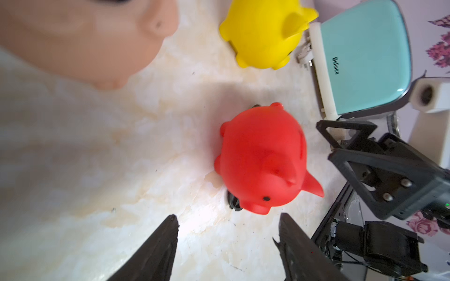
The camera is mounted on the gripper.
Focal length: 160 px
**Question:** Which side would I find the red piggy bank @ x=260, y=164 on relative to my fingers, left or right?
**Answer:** right

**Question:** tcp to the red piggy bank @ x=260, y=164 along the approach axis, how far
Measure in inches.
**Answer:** 2.3 in

